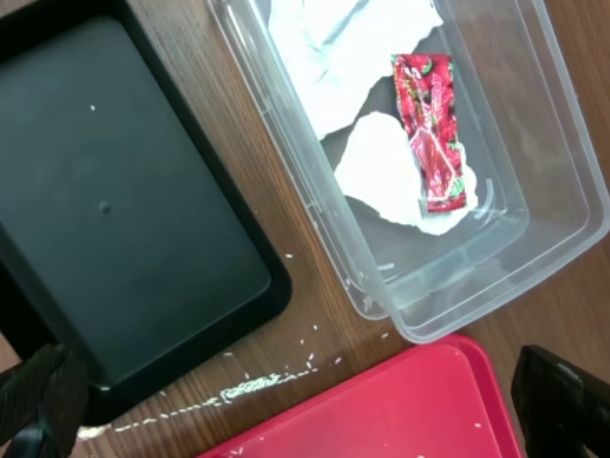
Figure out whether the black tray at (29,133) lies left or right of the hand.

left

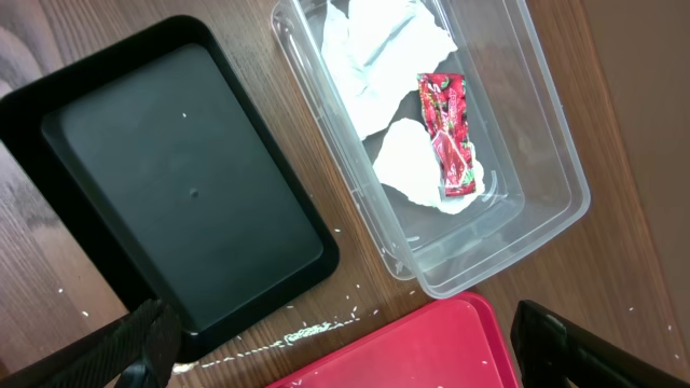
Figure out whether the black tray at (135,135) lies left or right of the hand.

left

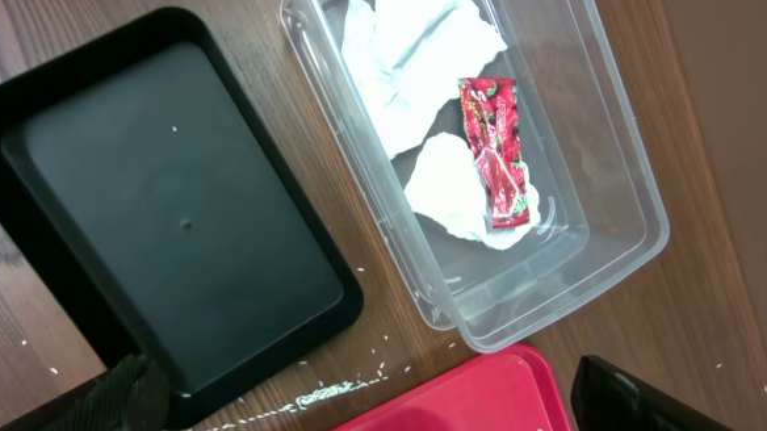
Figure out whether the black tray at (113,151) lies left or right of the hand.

left

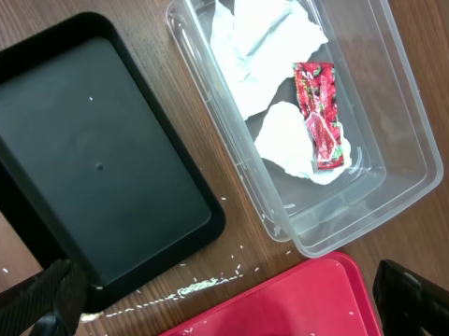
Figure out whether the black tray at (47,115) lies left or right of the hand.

left

